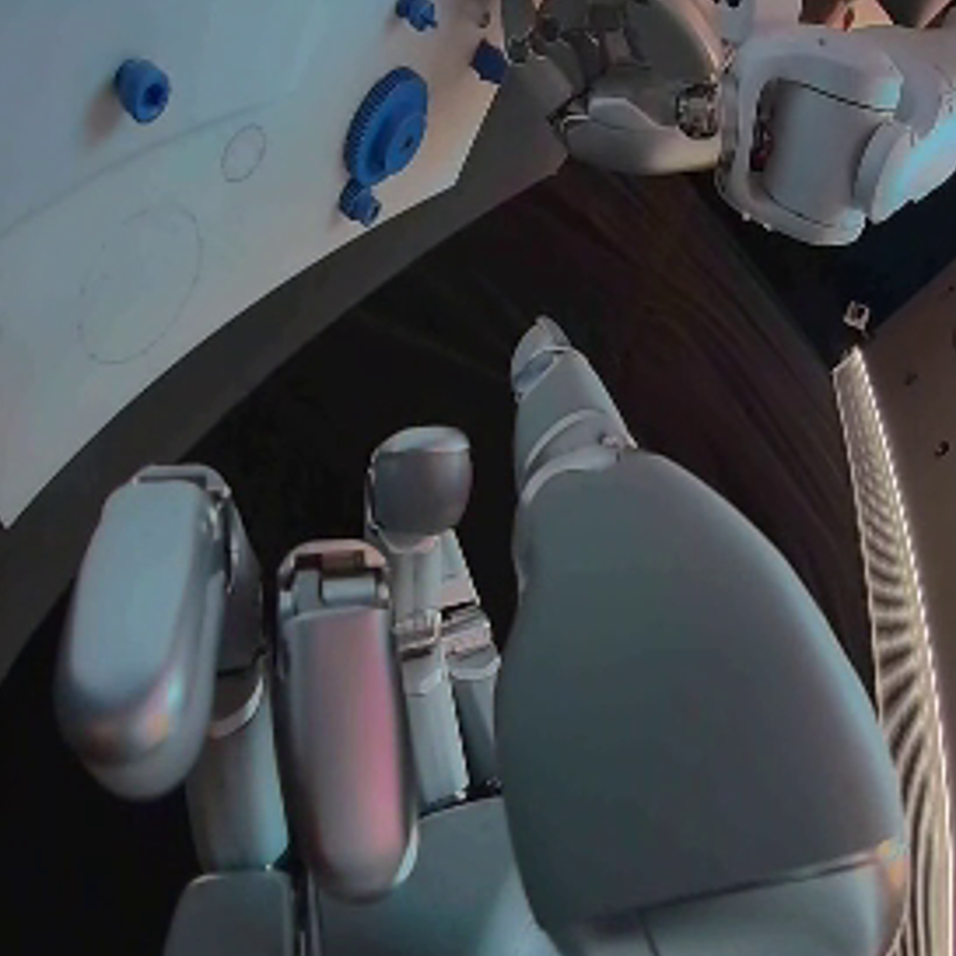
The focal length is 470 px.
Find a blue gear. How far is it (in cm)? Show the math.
Pixel: (386, 124)
Edges: (369, 184), (406, 71)
Size in pixels = √((406 - 369)² + (184 - 71)²) = 119 px
Physical size ≈ 5.6 cm
Depth = focal length × physical size / size in pixels = 470 × 5.6 / 119 = 22.1 cm
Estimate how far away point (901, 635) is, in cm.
141.2
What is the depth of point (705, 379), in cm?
154.1
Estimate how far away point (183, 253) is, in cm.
15.5
